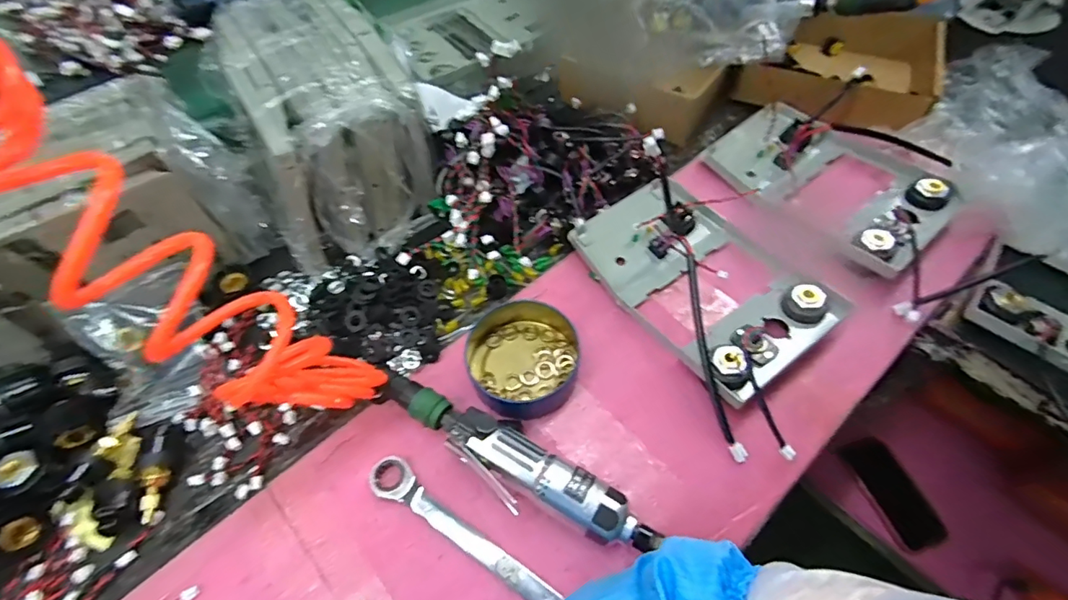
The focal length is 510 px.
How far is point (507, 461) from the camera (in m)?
0.37
